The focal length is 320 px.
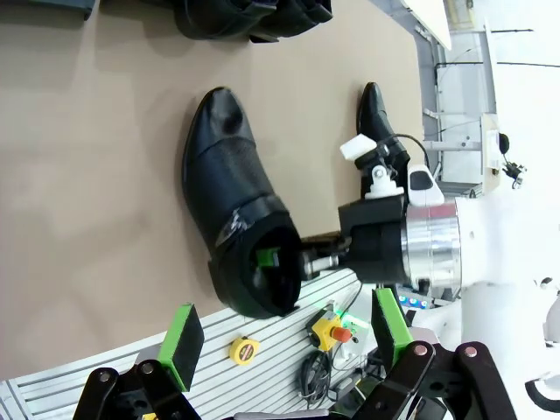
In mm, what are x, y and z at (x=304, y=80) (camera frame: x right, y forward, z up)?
(39, 498, 224)

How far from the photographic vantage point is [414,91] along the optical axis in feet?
2.737

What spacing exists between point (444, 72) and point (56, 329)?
4.578 metres

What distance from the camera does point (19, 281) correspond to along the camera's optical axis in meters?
0.235

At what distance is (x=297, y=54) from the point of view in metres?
0.480

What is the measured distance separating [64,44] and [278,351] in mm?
741

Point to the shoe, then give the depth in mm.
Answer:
(232, 184), 330 mm

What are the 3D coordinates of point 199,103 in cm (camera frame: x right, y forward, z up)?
(-10.1, 36.8, 13.8)

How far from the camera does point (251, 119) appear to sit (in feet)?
1.411

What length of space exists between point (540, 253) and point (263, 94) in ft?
1.316

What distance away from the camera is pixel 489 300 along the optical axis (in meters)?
0.254

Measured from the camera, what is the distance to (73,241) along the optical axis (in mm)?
278

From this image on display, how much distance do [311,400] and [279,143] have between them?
0.722 metres

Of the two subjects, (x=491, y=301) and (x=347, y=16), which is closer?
(x=491, y=301)

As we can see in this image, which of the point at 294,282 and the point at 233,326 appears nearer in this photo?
the point at 294,282

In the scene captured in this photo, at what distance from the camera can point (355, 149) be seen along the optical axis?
0.300 m

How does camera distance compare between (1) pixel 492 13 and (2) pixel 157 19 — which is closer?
(2) pixel 157 19

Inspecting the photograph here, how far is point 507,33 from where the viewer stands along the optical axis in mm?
2909
